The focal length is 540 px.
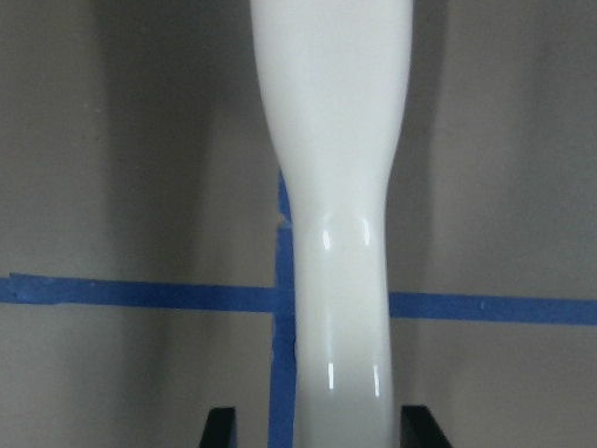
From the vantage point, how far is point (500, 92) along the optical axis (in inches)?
7.31

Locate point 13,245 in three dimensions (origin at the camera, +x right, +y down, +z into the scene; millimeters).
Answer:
(-103, 8, 194)

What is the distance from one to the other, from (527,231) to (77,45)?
167mm

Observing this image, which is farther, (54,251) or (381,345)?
(54,251)

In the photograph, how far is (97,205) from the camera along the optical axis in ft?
0.627

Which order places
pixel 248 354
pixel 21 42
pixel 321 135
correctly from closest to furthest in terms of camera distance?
pixel 321 135
pixel 21 42
pixel 248 354

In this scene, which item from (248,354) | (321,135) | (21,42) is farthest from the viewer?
(248,354)

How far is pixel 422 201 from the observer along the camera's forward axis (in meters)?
0.193

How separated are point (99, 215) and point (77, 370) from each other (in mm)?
62

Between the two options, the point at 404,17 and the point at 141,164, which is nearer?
the point at 404,17

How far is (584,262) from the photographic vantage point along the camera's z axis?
0.200 metres

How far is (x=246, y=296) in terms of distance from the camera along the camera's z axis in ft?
0.654

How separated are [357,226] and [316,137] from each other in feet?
0.080

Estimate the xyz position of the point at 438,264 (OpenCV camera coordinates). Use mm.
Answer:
(50, 15, 198)

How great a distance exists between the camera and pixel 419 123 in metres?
0.187

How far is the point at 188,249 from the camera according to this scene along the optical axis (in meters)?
0.195

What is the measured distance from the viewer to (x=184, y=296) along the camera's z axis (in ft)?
0.653

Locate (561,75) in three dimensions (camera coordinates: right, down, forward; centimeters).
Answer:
(8.7, -4.9, 18.5)

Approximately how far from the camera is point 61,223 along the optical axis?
192 mm

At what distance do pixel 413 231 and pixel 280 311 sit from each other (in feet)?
0.184

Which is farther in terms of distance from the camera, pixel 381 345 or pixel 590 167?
pixel 590 167

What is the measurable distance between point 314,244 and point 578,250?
0.114 metres

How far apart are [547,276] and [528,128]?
0.054 meters
